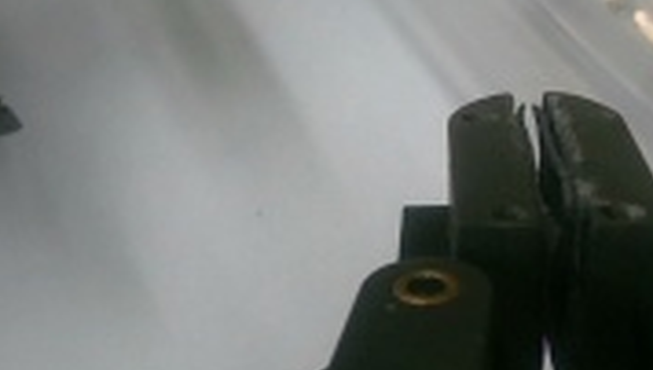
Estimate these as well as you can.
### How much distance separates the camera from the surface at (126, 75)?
30.1 cm.

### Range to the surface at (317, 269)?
22.9 cm.

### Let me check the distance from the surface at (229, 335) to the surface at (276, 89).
8.0 cm.

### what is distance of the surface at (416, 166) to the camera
22.7 cm.

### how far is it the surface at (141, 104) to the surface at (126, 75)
1.7 cm.

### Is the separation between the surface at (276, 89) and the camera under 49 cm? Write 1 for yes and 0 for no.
1

